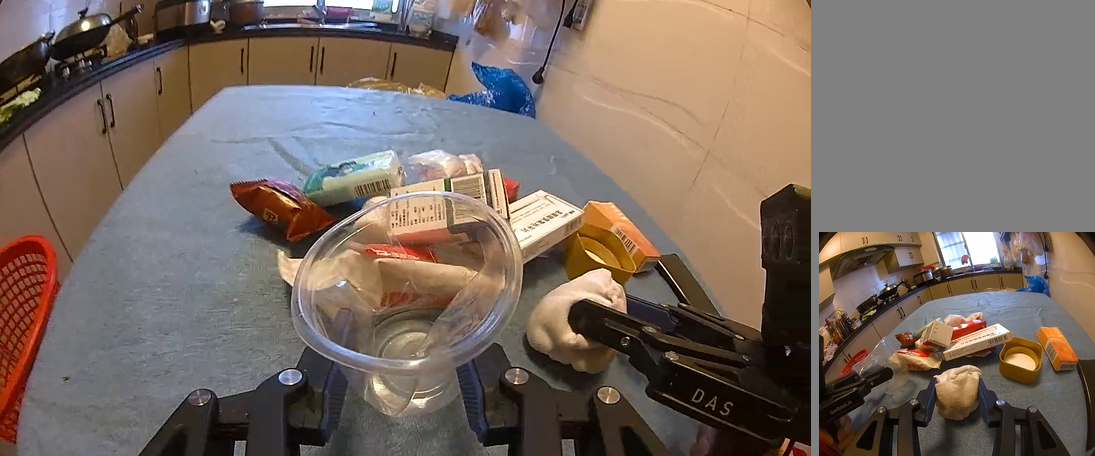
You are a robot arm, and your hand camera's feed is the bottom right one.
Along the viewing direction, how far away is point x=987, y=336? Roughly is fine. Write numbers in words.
seventeen centimetres
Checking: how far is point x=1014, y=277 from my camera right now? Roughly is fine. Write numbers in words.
one hundred eighteen centimetres
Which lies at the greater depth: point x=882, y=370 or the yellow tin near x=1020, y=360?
the yellow tin near x=1020, y=360
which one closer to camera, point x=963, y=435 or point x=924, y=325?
point x=963, y=435
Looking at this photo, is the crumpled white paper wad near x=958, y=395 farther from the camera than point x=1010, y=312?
no
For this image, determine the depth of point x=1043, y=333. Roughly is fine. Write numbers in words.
seventeen centimetres
